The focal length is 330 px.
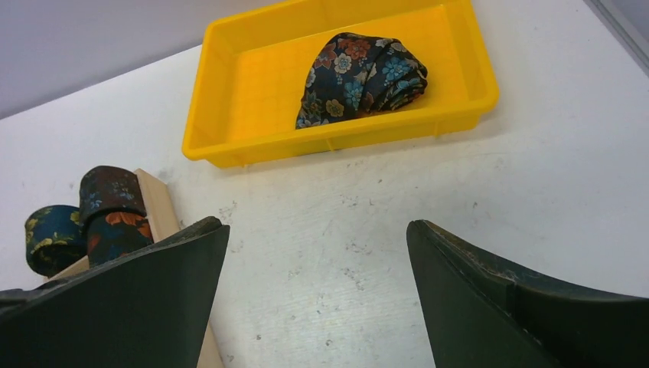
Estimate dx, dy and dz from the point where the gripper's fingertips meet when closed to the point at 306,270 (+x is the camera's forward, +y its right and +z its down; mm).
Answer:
(224, -15, 79)

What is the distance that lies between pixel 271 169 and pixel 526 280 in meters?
0.387

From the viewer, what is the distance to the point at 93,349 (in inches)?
2.53

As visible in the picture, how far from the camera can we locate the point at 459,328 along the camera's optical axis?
0.312 ft

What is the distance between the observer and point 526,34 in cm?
42.4

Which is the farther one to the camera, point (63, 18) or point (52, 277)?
point (63, 18)

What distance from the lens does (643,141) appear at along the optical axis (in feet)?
1.094

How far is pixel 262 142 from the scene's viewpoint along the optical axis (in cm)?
38.8

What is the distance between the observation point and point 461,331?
0.093 metres

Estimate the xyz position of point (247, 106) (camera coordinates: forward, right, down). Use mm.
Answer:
(502, -113, -117)

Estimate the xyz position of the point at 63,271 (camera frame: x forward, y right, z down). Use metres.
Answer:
(0.400, -0.315, 0.107)

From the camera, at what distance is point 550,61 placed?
399mm

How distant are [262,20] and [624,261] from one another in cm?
52.7

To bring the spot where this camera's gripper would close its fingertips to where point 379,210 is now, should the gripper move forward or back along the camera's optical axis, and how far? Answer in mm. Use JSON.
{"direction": "forward", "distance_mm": 231}

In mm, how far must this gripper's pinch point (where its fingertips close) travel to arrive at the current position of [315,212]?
252

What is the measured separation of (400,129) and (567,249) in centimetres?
20.2

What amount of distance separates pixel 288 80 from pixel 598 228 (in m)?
0.416

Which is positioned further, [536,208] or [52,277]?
[52,277]

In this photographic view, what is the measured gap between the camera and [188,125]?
17.12 inches

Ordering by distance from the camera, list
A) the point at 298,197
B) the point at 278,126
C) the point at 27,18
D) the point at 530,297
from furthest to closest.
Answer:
the point at 27,18, the point at 278,126, the point at 298,197, the point at 530,297

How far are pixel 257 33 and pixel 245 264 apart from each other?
1.171ft

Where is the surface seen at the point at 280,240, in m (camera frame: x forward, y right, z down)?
(0.398, -0.050, 0.068)

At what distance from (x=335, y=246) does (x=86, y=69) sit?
59.1 cm

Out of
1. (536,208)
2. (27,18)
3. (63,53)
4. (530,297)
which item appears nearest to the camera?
(530,297)

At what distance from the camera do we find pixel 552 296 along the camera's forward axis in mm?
60

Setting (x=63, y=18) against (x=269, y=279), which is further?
(x=63, y=18)

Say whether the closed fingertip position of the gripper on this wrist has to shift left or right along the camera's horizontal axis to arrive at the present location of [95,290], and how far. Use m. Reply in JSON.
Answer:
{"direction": "left", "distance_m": 0.043}
